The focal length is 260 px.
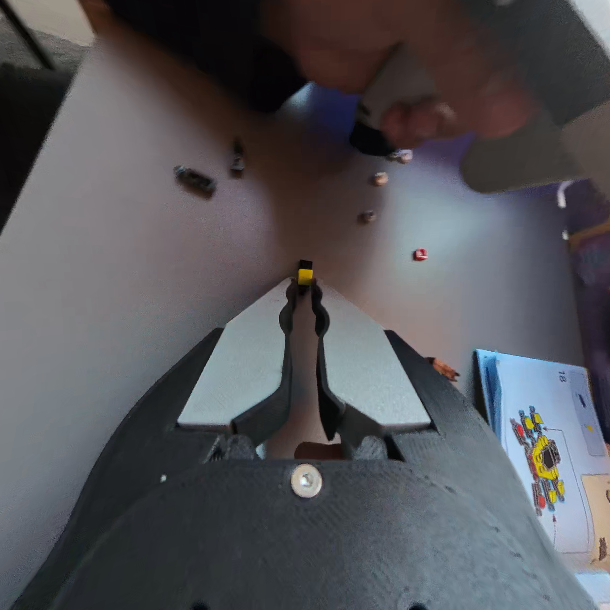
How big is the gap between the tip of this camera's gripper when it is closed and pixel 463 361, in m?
0.12

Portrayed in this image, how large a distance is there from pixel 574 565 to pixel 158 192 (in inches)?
12.85

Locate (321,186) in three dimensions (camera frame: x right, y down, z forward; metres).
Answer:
(0.011, -0.079, 0.170)

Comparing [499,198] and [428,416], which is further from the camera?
[499,198]

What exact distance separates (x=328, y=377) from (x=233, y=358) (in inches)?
1.22

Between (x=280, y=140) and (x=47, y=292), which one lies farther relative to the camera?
(x=280, y=140)

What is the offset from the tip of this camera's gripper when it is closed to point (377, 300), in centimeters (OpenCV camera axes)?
(4.7, 1.1, 1.2)

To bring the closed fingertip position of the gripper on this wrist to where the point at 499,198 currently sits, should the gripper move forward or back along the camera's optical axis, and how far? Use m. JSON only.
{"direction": "forward", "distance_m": 0.050}

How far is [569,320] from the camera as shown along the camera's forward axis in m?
0.20

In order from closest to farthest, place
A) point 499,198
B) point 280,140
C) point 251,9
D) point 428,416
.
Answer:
point 428,416, point 251,9, point 280,140, point 499,198

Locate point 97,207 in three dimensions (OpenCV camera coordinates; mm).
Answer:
(-112, -52, 138)

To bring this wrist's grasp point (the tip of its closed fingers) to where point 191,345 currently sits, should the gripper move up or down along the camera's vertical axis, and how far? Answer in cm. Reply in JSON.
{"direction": "down", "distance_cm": 3.6}

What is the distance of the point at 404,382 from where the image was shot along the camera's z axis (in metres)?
0.07

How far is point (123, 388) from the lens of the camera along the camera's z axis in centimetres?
12.6

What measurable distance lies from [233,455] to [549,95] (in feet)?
0.40

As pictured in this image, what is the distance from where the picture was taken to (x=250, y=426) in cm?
6.5

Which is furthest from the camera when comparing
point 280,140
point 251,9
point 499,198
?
point 499,198

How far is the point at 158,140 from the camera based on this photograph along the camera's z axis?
15.1 centimetres

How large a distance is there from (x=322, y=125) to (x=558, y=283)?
0.710 ft

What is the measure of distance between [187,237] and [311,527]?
14.5 cm

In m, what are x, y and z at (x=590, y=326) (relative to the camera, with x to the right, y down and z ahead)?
(0.213, 0.016, 0.191)

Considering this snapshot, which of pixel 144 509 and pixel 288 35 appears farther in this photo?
pixel 288 35

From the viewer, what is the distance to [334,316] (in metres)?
0.10

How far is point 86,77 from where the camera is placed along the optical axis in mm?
148

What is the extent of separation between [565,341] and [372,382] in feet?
0.69

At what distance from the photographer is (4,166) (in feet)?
0.83

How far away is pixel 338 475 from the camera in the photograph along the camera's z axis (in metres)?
0.05
